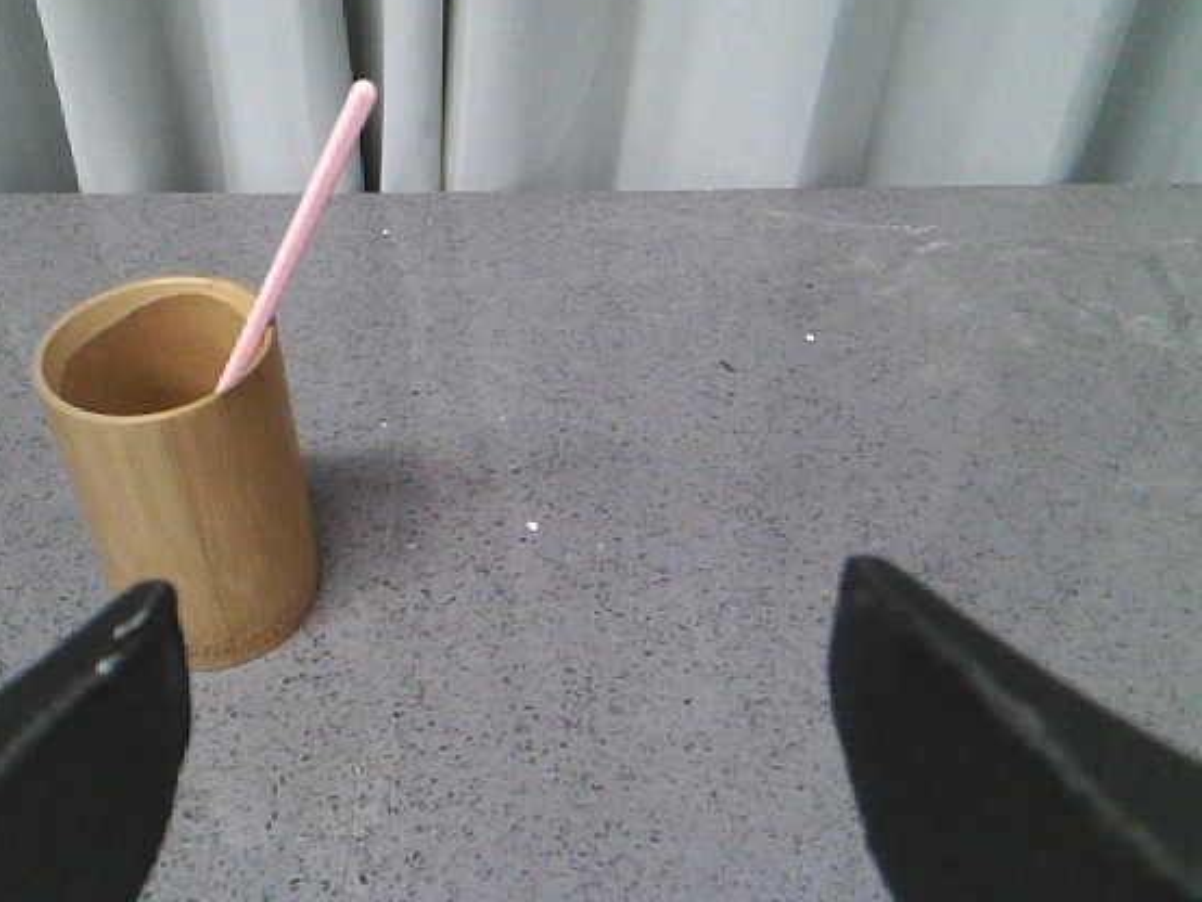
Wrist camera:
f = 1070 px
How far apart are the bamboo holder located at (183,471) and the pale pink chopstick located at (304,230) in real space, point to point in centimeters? 8.8 centimetres
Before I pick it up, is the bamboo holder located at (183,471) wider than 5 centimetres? yes
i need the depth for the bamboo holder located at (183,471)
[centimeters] 34.6 centimetres
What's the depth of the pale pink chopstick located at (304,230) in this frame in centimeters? 35.4 centimetres
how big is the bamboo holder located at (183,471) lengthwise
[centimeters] 14.8 centimetres
